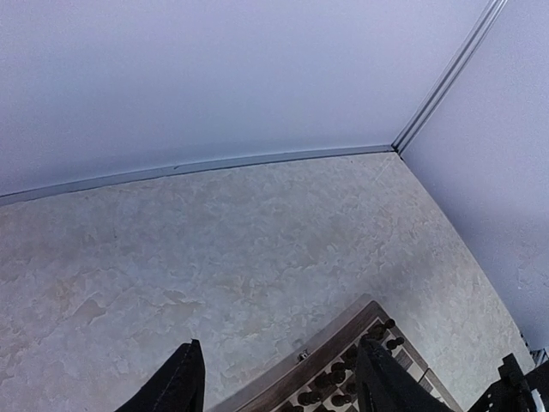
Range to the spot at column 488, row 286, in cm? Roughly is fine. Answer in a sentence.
Along the camera's viewing axis, the spot at column 488, row 286 is 59cm out.
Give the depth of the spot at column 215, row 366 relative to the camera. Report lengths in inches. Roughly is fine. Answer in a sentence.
Measured from the camera, the spot at column 215, row 366 is 13in away.
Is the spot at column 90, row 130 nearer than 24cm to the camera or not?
No
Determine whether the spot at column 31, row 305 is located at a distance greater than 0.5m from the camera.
No
